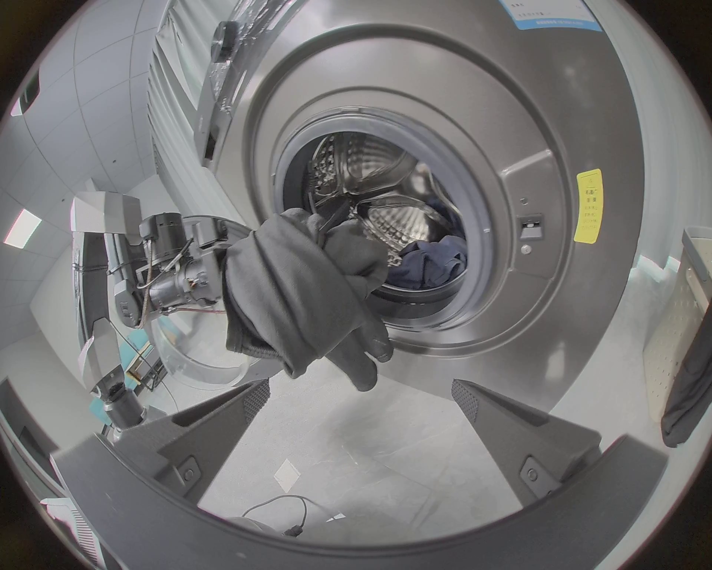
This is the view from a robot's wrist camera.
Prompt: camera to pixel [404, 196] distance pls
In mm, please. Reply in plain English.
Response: Maybe 448 mm.

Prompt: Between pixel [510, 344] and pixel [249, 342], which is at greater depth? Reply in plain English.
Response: Pixel [510, 344] sits farther back.

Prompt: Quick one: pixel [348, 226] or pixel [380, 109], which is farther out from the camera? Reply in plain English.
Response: Pixel [348, 226] is further.

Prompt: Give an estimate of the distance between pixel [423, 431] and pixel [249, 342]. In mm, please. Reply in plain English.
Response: I'd say 458 mm.

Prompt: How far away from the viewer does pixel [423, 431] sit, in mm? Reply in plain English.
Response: That's 380 mm.

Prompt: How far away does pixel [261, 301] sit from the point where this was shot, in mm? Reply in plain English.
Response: 142 mm, roughly.

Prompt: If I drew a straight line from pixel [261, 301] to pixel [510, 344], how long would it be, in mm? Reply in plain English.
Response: It's about 276 mm.

